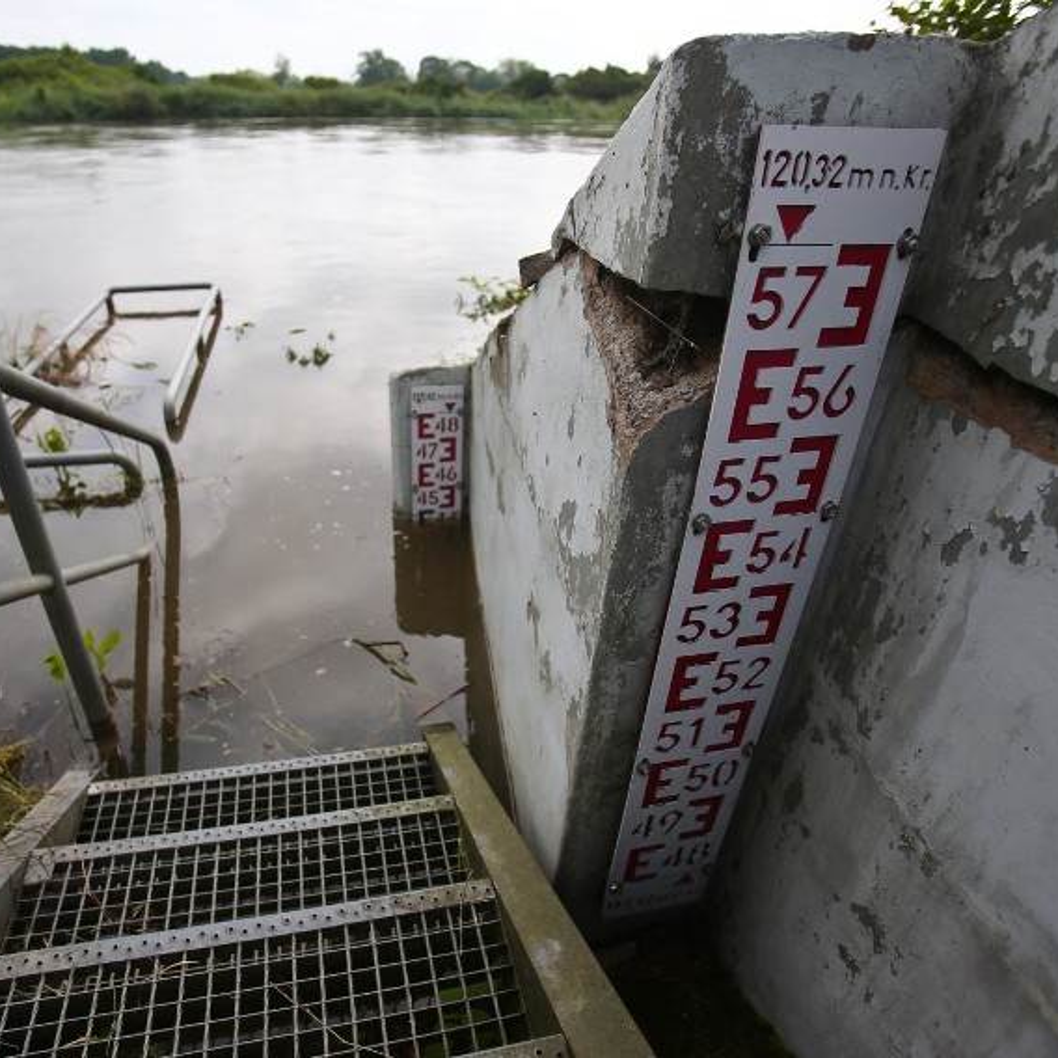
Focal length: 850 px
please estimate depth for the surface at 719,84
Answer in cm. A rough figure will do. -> 99
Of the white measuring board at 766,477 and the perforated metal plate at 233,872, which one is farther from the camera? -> perforated metal plate
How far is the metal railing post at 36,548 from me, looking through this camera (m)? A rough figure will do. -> 1.79
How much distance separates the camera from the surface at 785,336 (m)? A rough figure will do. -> 1.08
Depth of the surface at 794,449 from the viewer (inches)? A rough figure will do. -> 45
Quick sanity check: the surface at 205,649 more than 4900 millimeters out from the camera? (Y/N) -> N
